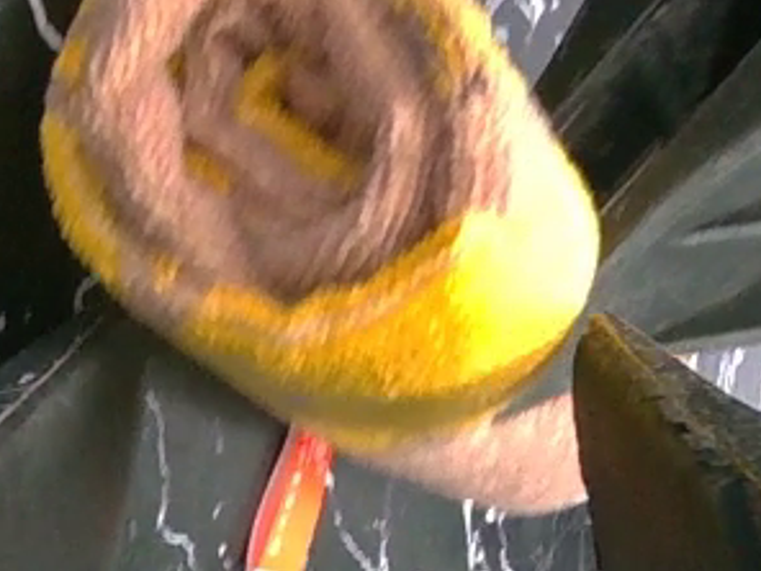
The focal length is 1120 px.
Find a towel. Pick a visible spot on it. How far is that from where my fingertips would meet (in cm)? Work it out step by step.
Where the fingertips would meet: at (353, 342), depth ≈ 14.9 cm
Towel: at (322, 204), depth ≈ 11.7 cm
Ahead = object depth - fingertip depth = 11.7 - 14.9 = -3.2 cm
Right of the fingertips ≈ -0.3 cm
Down from the fingertips ≈ -1.8 cm
Distance = √(ahead² + right² + down²) = √((-3.2)² + (-0.3)² + (-1.8)²) = 3.7 cm
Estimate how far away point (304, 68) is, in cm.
12.1
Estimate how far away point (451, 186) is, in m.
0.11
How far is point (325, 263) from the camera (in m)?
0.12
